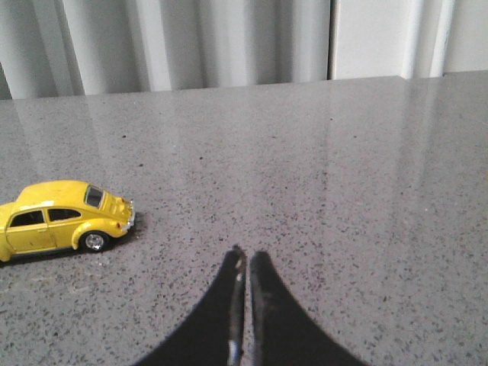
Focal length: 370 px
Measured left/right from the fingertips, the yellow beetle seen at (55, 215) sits 5 inches left.
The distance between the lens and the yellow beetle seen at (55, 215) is 10 inches.
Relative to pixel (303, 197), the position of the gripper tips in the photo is lower.
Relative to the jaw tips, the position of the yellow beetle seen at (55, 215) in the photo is higher.
